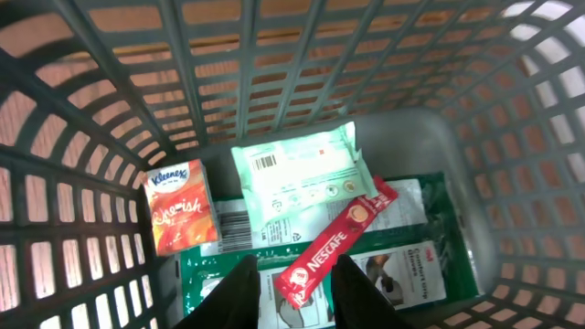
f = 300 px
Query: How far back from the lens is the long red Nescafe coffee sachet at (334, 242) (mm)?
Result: About 289 millimeters from the camera.
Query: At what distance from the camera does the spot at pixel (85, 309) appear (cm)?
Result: About 16.1 centimeters.
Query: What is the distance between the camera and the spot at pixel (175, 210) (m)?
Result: Looks like 0.249 meters.
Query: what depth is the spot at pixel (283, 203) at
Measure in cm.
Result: About 28.2 centimeters.
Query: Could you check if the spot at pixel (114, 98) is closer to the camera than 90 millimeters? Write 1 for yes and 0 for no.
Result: 0
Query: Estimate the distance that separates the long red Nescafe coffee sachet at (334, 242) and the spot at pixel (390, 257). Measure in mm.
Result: Looks like 69 millimeters.
